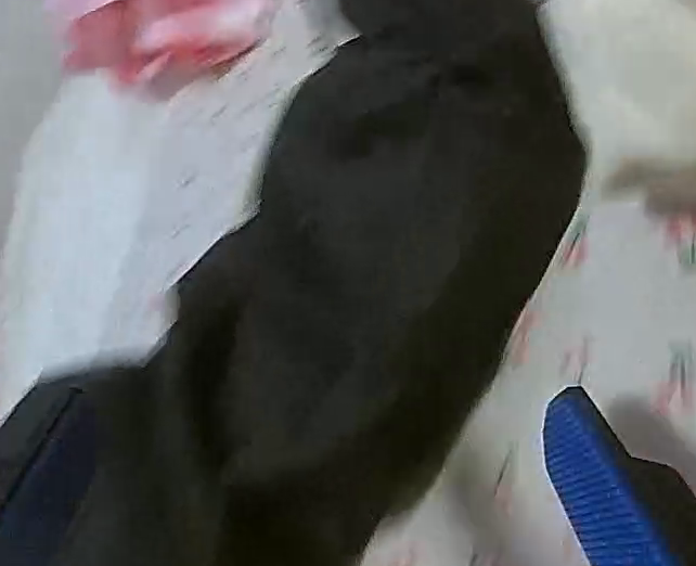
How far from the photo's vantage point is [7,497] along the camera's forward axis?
7.9cm

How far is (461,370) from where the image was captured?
177 millimetres

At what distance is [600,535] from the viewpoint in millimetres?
94

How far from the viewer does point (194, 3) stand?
1.495 ft

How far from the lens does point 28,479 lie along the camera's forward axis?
0.280 ft

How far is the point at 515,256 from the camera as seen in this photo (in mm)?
174

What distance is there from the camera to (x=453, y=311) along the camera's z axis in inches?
6.82

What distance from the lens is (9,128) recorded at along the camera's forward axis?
0.915 meters
